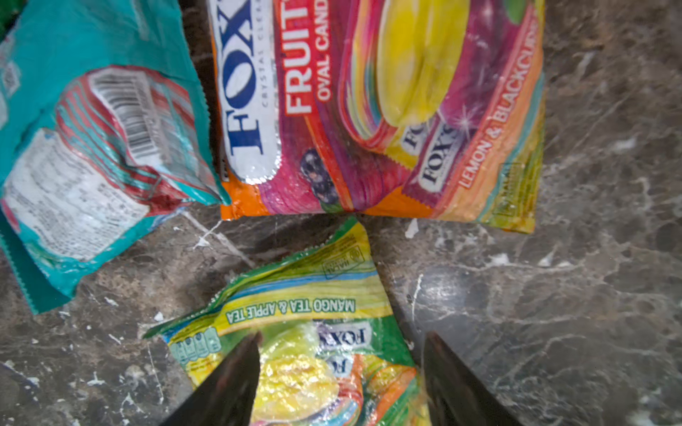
Query: If the teal packet at (105, 153) is tapped gently on its right side as the camera sees it, so it shifts a bit, are the green packet at (339, 375) and the teal packet at (105, 153) closer together or further apart afterwards?
A. closer together
B. further apart
Result: B. further apart
Query: If you numbered the green packet at (339, 375) and the teal packet at (105, 153) from left to right, which would get number 1: the teal packet at (105, 153) or the green packet at (339, 375)?
A. the green packet
B. the teal packet
Result: B. the teal packet
